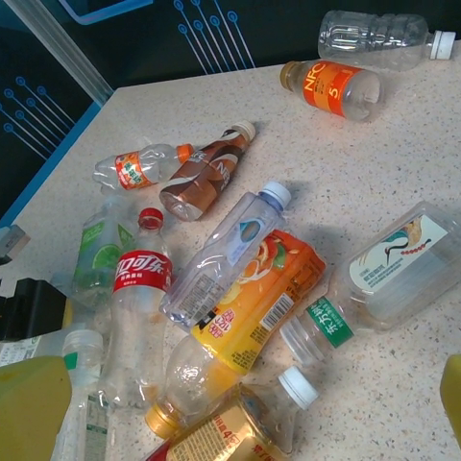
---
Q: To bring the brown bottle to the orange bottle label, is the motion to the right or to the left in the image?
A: right
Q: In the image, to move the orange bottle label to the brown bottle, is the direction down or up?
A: down
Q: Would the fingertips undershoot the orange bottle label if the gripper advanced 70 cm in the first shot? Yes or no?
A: no
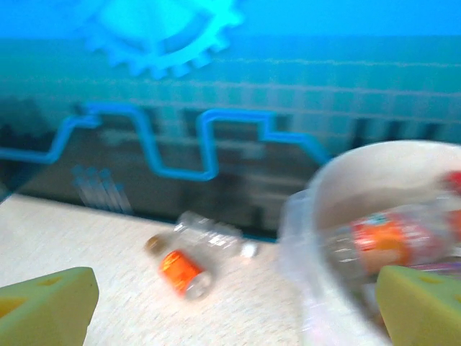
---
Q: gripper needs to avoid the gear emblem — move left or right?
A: right
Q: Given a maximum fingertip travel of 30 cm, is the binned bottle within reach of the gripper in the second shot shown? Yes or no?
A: yes
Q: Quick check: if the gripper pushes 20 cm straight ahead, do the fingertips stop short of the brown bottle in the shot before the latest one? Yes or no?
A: yes
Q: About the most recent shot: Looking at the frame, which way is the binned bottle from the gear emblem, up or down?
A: down
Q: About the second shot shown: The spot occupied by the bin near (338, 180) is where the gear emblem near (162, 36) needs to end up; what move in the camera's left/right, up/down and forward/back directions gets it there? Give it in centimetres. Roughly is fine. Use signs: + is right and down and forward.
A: (21, 19, -7)
